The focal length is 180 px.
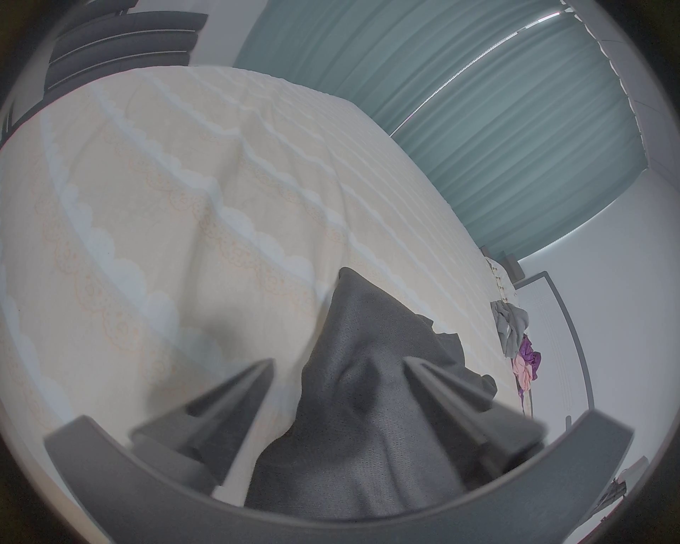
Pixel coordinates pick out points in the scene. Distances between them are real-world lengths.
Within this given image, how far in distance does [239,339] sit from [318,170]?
0.204m

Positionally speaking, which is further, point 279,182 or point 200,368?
point 279,182

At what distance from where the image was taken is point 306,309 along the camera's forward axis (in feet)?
0.389

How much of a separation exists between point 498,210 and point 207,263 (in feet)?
6.217

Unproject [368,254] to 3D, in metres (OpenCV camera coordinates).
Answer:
(0.031, -0.019, 0.195)

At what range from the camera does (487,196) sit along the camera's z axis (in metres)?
1.180

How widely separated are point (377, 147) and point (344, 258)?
0.527 metres

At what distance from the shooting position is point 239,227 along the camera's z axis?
0.108 meters

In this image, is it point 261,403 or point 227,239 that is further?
point 227,239

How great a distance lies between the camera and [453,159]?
1.110 m

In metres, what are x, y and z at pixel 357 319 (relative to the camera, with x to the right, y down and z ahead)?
(0.012, 0.033, 0.125)

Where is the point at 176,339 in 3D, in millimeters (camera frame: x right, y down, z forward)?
(-73, 30, 63)

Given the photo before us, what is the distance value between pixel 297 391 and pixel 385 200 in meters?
0.305

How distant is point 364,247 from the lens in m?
0.196

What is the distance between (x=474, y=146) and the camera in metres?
0.988

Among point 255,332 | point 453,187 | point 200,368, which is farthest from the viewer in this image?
point 453,187

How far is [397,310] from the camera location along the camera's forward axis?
0.151 m

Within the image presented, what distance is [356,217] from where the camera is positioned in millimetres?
213

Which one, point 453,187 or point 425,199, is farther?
point 453,187

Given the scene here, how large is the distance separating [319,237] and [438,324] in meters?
0.203

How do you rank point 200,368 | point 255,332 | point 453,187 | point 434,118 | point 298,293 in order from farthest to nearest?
point 453,187 → point 434,118 → point 298,293 → point 255,332 → point 200,368

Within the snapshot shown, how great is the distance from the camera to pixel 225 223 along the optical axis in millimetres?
102
